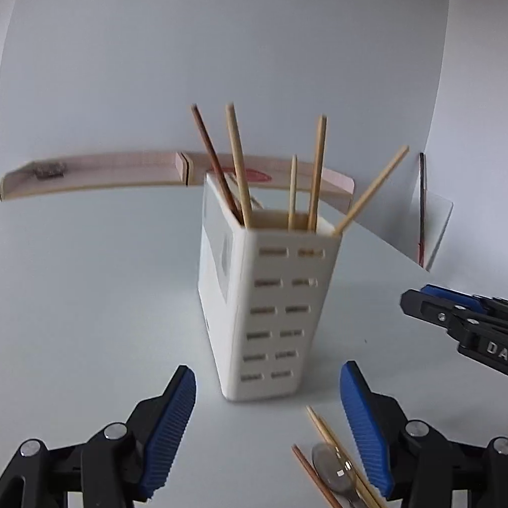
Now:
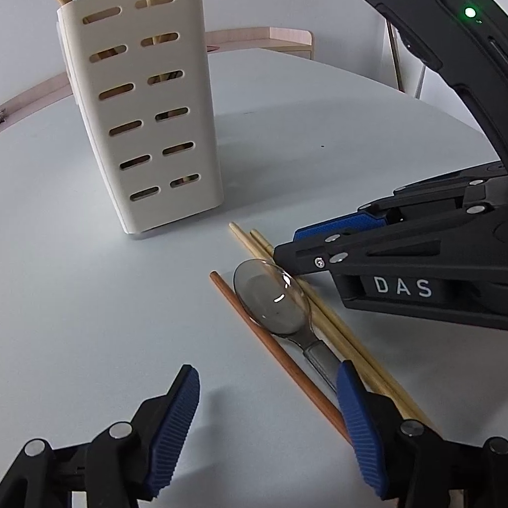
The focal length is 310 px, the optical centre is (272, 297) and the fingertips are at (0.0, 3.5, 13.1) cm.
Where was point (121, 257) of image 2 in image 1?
[217, 413]
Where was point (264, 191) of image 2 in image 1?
[325, 381]
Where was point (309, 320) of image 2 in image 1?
[354, 486]
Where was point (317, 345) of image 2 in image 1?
[359, 501]
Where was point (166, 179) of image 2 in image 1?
[270, 366]
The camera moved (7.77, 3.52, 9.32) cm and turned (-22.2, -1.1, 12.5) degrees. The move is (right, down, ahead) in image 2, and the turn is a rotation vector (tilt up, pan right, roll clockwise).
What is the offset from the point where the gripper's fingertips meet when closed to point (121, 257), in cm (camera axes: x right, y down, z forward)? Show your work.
Match in image 1: (217, 413)
Lens distortion: too large to triangulate
Depth ≈ 20.4 cm
Right of the camera ≈ -10.9 cm
Down from the camera ≈ -2.9 cm
Offset = (right, down, depth) − fingertips = (-10.9, -2.9, 20.4) − (0.0, 3.5, 13.1) = (-10.9, -6.4, 7.3) cm
Between the fingers? no
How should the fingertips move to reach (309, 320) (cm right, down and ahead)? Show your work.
Match in image 1: (354, 486)
Lens distortion: too large to triangulate
Depth ≈ 16.6 cm
Right of the camera = (x − centre x) × depth / focal length = (309 − 272) × 16.6 / 310 = 2.0 cm
Down from the camera = (y − centre y) × depth / focal length = (320 − 297) × 16.6 / 310 = 1.2 cm
Offset = (right, down, depth) − fingertips = (2.0, 1.2, 16.6) − (0.0, 3.5, 13.1) = (2.0, -2.3, 3.5) cm
Between the fingers? no
